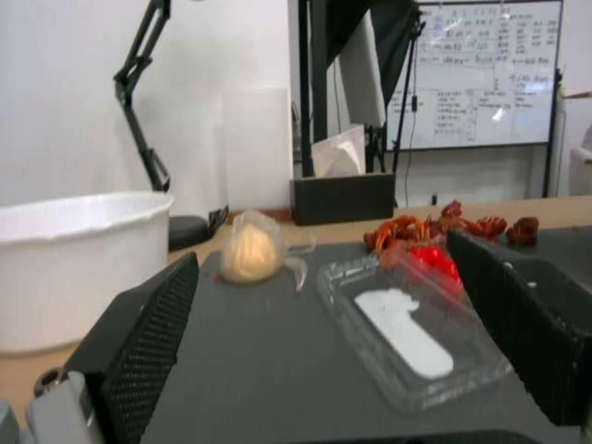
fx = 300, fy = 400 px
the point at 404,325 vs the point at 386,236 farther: The point at 386,236
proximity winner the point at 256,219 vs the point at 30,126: The point at 256,219
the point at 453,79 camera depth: 96 in
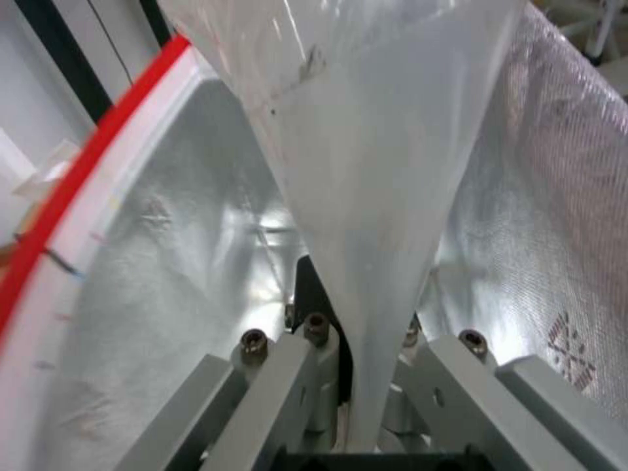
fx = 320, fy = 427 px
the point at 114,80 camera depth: 32 in
